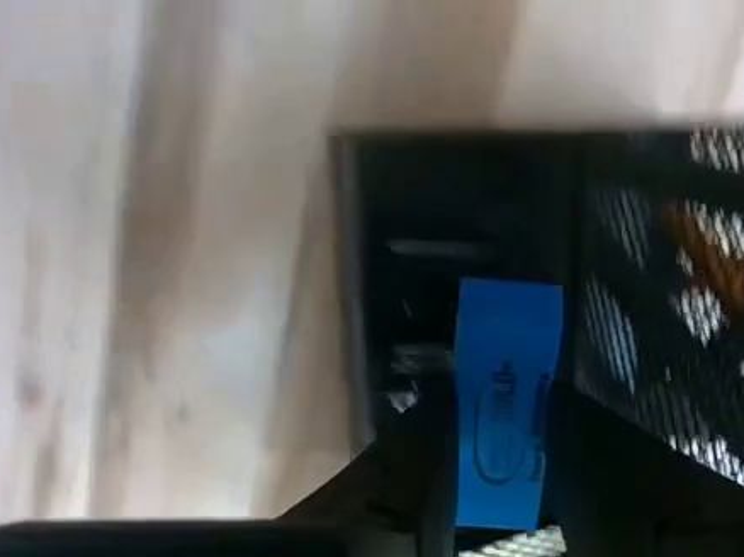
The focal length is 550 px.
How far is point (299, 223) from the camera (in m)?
0.14
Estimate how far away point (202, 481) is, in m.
0.16
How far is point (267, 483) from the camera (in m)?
0.17
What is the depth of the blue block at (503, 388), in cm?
10.8
